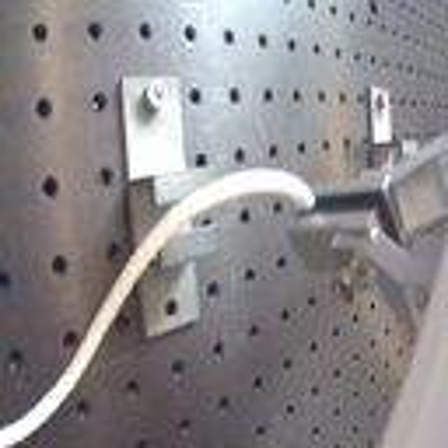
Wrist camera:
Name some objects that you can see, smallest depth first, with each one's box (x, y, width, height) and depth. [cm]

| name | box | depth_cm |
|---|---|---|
| silver metal bracket | [122, 77, 98, 263] | 15.1 |
| silver metal bracket | [368, 84, 31, 84] | 26.2 |

